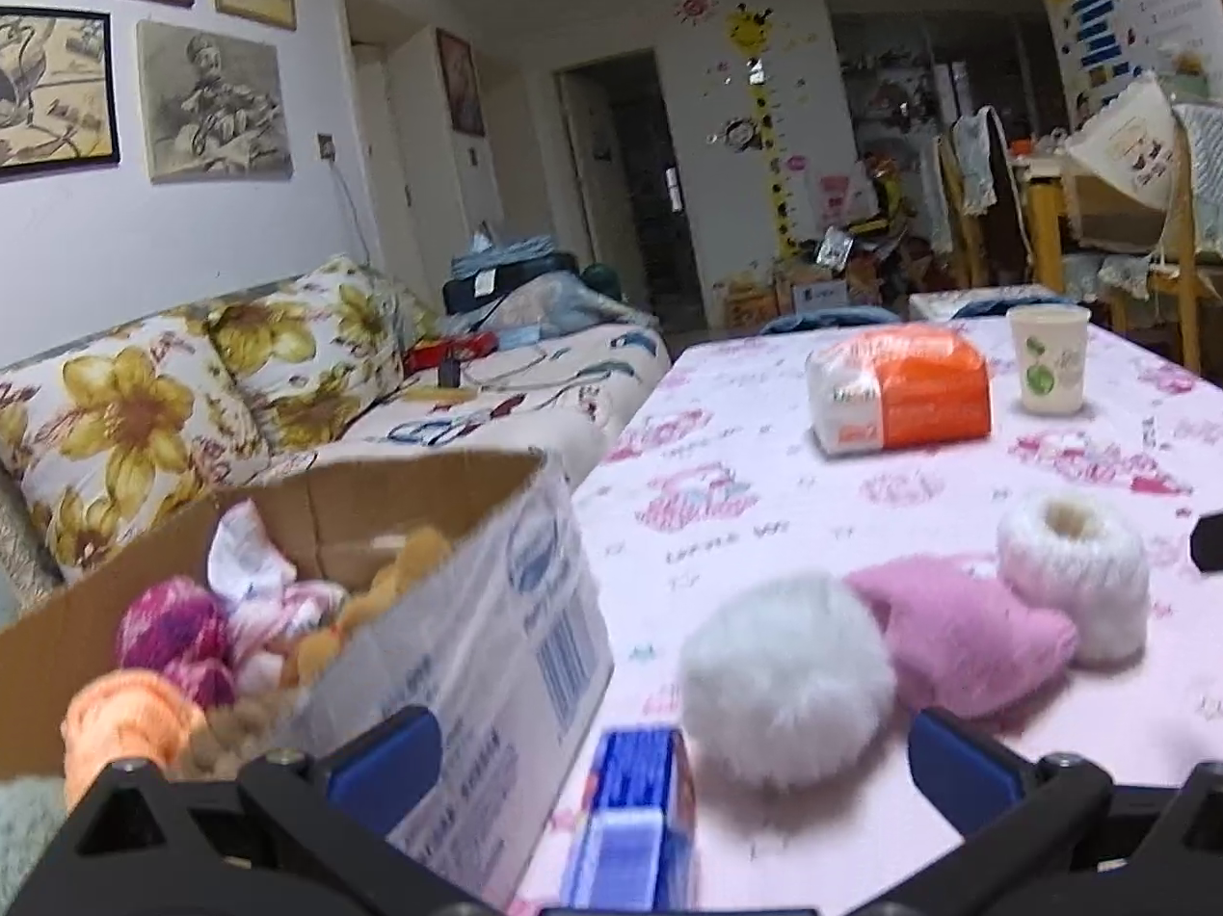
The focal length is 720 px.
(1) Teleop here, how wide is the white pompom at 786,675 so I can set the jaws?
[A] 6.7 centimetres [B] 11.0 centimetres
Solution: A
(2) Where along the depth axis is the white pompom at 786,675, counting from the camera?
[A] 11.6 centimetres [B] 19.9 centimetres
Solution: B
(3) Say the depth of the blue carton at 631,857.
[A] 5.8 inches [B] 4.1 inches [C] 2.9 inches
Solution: A
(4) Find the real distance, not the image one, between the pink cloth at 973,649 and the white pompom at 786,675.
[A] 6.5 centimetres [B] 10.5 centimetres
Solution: A
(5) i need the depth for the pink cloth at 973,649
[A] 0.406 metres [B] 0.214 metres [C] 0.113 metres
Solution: B
